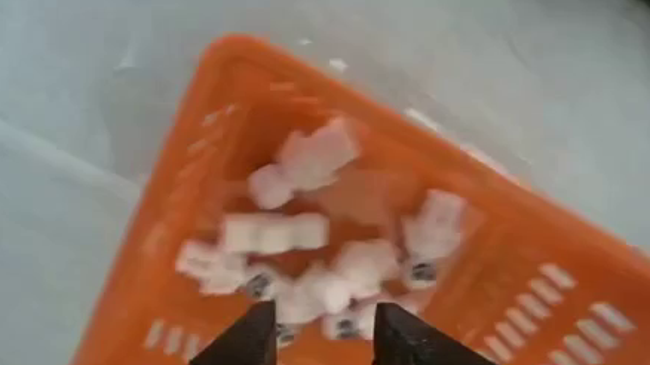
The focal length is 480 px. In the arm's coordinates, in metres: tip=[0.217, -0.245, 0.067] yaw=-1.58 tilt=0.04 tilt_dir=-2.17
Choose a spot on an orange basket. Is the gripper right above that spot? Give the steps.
Orange basket: pixel (569, 333)
Going straight down, the gripper lands at: (316, 244)
Error right in the picture ≈ 0.086 m
Error up in the picture ≈ -0.030 m
Picture right, in the arm's axes = (cos(yaw), sin(yaw)) = (cos(-1.58), sin(-1.58)) = (-0.009, -1.000)
Picture up, in the arm's axes = (-sin(yaw), cos(yaw)) = (1.000, -0.009)
Move = error right · picture right + error up · picture up = 0.086 · (-0.009, -1.000) + (-0.030) · (1.000, -0.009) = (-0.031, -0.086) m
Goal = tip + move = (0.217, -0.245) + (-0.031, -0.086) = (0.186, -0.331) m
Length of the move = √((-0.031)² + (-0.086)²) = 0.091 m
Lined up (within 0.02 m)? 0.091 ≥ 0.02, so no
